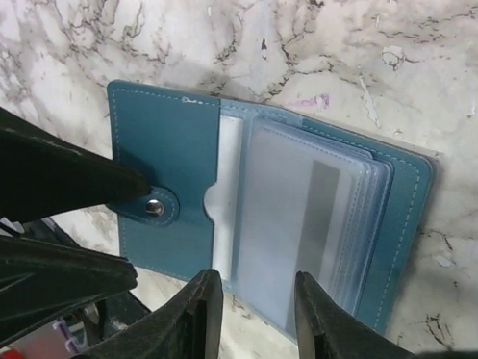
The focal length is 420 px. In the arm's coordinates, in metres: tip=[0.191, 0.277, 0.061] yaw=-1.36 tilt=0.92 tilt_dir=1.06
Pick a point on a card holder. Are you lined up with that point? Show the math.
Card holder: at (288, 195)
Going straight down, the gripper lands at: (315, 254)
Error right in the image ≈ -0.014 m
Error up in the image ≈ 0.022 m
Image right, in the arm's axes = (cos(yaw), sin(yaw)) = (cos(-1.36), sin(-1.36)) = (0.209, -0.978)
Image up, in the arm's axes = (-sin(yaw), cos(yaw)) = (0.978, 0.209)
Move = error right × image right + error up × image up = -0.014 × (0.209, -0.978) + 0.022 × (0.978, 0.209) = (0.019, 0.018) m
New position = tip + move = (0.191, 0.277) + (0.019, 0.018) = (0.210, 0.295) m
Length of the move = √(0.019² + 0.018²) = 0.026 m
Lined up (within 0.02 m)? 0.026 ≥ 0.02, so no
